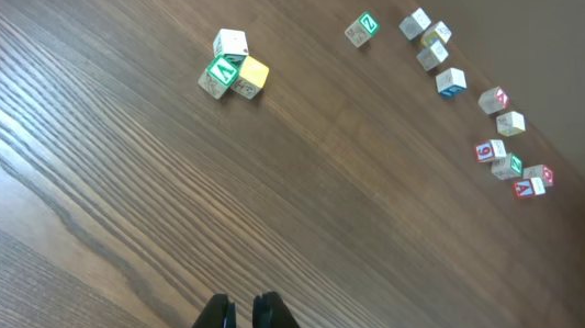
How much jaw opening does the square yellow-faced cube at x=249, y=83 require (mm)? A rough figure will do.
30 mm
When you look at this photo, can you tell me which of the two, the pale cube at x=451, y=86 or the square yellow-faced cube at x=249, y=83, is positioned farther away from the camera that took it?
the pale cube
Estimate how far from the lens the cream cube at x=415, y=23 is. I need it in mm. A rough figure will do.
552 mm
